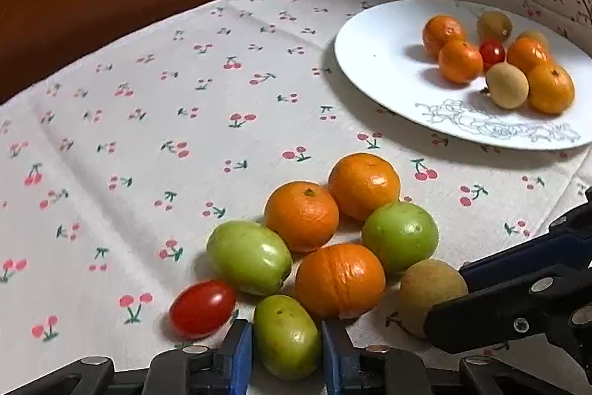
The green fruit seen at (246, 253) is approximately 34 mm in width.
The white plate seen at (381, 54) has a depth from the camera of 302 mm.
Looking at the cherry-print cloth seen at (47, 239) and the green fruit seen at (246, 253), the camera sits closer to the green fruit.
